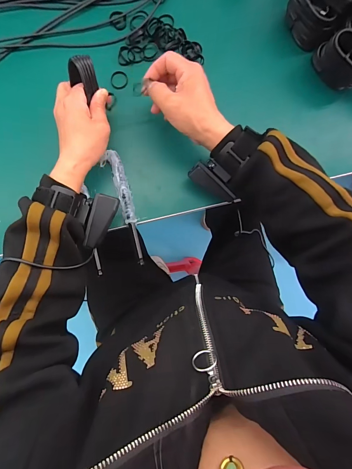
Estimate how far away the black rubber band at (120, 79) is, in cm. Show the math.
Endpoints: (118, 70), (118, 89)
Real span ≈ 2.9 cm
Apparent span = 89 - 70 = 19 px
Focal length ≈ 270 px
Depth = focal length * real span / apparent span = 270 * 2.9 / 19 = 41.2 cm
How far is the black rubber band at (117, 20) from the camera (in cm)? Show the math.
Endpoints: (118, 10), (118, 30)
Real span ≈ 3.1 cm
Apparent span = 30 - 10 = 20 px
Depth = focal length * real span / apparent span = 270 * 3.1 / 20 = 41.9 cm
